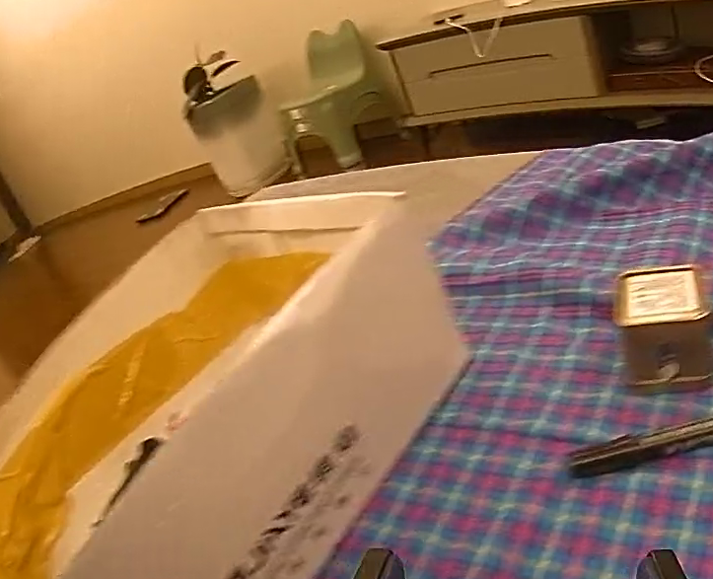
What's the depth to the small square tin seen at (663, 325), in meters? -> 0.26 m
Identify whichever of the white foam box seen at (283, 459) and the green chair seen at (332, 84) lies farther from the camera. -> the green chair
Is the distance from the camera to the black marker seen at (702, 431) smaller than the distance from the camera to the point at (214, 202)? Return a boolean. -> true
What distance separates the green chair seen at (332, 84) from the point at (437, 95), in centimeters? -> 53 cm
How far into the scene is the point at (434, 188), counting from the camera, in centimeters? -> 62 cm
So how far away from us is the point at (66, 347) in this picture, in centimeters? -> 40 cm
